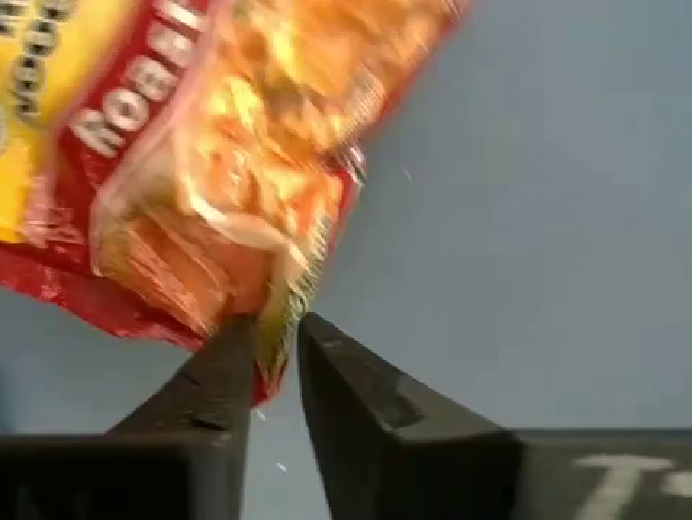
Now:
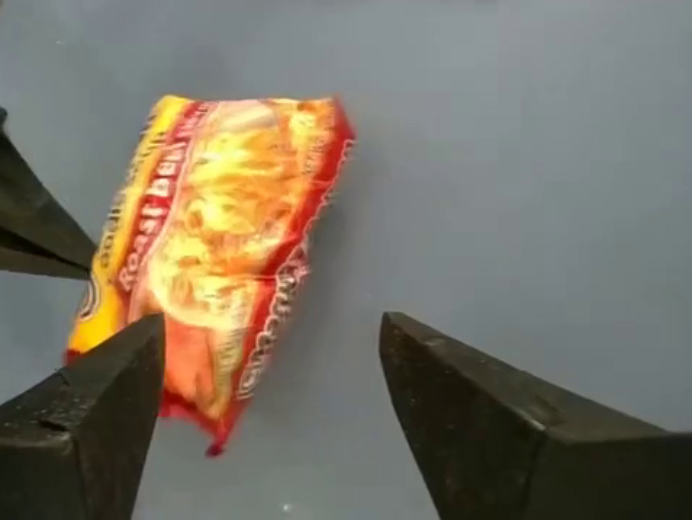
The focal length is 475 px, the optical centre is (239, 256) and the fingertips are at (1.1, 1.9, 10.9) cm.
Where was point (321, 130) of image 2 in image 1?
out of view
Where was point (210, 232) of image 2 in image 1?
[277, 77]
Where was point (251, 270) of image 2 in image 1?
[328, 156]
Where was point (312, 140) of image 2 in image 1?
out of view
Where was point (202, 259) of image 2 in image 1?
[256, 124]
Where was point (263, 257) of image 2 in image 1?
[345, 138]
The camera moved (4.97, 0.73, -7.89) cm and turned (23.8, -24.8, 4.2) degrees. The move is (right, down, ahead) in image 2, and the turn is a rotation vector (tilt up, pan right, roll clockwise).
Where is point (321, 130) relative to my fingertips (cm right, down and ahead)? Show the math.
Match in image 1: out of view, so can't triangulate
Depth ≈ 15.9 cm
Right of the camera = (x − centre x) × depth ÷ focal length = (321 − 239) × 15.9 ÷ 475 = 2.7 cm
Down from the camera = (y − centre y) × depth ÷ focal length = (130 − 256) × 15.9 ÷ 475 = -4.2 cm
Offset = (right, down, depth) − fingertips = (2.7, -4.2, 15.9) − (1.1, 1.9, 10.9) = (1.6, -6.1, 5.0) cm
Between the fingers? no
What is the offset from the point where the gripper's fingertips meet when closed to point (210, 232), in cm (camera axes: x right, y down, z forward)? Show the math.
Match in image 1: (277, 77)
Lens distortion: small
Corrected for the turn = (277, 77) rotated by (-23.8, 24.8, -4.2) degrees = (490, 265)
Parallax in x = 490 − 210 = 280 px
Pixels from centre = 490 − 239 = 251 px
Depth = (focal length × move right − pixels from centre × move ahead) ÷ parallax = (475 × 4.97 − 251 × (-7.89)) ÷ 280 = (2360.75 − (-1980.39)) ÷ 280 = 4341.14 ÷ 280 = 15.5 cm
Right of the camera = (x − centre x) × depth ÷ focal length = (210 − 239) × 15.5 ÷ 475 = -0.9 cm
Down from the camera = (y − centre y) × depth ÷ focal length = (232 − 256) × 15.5 ÷ 475 = -0.8 cm
Offset = (right, down, depth) − fingertips = (-0.9, -0.8, 15.5) − (1.1, 1.9, 10.9) = (-2.0, -2.7, 4.6) cm
Between the fingers? no
